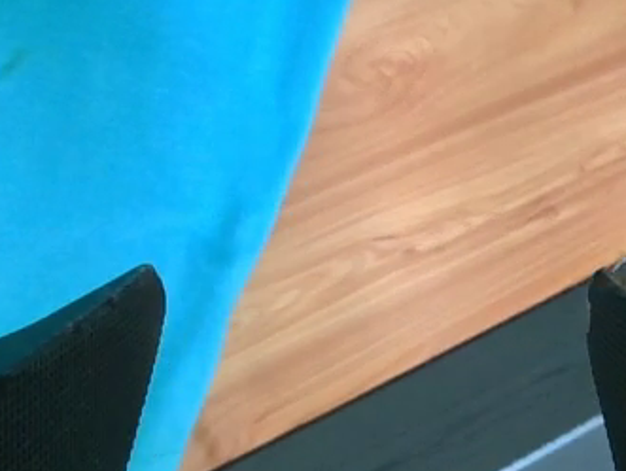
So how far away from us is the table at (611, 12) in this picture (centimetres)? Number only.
29.7
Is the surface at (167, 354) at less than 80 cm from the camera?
yes
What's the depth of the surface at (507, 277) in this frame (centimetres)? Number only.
36.6
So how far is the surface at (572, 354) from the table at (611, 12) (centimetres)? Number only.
20.3
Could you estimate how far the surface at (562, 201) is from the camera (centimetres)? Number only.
34.9
